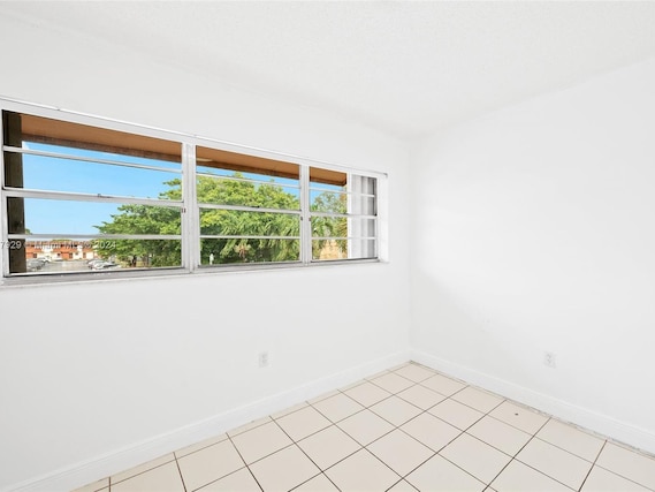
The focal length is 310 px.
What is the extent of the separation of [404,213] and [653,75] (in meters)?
2.09

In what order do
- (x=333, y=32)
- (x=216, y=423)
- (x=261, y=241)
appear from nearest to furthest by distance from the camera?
(x=333, y=32) < (x=216, y=423) < (x=261, y=241)

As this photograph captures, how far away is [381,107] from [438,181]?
102 cm

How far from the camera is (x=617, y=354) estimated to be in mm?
2078

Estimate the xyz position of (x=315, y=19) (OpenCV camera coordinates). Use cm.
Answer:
(-6, -118, 162)

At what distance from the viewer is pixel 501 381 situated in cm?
269

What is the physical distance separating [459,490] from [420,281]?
6.53 feet

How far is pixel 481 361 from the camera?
2.84 meters

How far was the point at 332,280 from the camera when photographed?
2.84 m

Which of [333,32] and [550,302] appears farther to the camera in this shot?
[550,302]

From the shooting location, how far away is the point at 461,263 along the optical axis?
3007 millimetres

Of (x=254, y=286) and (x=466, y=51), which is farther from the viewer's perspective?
(x=254, y=286)

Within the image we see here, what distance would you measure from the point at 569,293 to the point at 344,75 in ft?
7.53

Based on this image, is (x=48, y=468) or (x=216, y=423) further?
(x=216, y=423)

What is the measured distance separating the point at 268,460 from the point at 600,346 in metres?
2.39

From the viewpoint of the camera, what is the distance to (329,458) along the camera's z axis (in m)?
1.96

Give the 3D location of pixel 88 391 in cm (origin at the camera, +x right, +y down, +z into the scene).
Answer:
(-136, 82, 182)

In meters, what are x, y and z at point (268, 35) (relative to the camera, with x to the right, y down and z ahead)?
(-0.33, -1.18, 1.76)

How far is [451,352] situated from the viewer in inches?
122

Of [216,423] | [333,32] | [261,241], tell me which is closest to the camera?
[333,32]

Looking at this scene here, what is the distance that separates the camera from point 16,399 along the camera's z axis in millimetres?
1657

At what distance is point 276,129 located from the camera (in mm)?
2508

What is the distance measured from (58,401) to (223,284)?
3.48 feet
